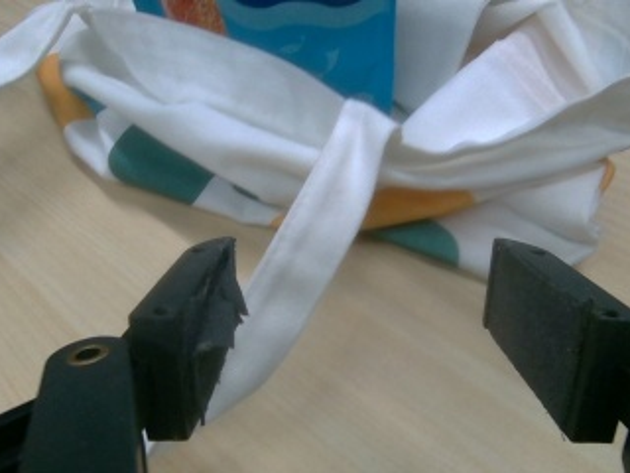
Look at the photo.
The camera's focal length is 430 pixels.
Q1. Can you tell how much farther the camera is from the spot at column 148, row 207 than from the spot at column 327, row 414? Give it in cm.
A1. around 6.5 cm

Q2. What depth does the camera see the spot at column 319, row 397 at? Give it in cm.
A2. around 16.5 cm

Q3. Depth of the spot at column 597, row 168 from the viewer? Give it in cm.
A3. around 17.8 cm

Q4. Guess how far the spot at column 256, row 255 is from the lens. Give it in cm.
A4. around 20.5 cm

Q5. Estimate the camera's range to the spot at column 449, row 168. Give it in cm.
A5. around 17.1 cm

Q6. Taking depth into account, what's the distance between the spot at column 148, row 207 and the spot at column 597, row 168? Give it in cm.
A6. around 21.3 cm

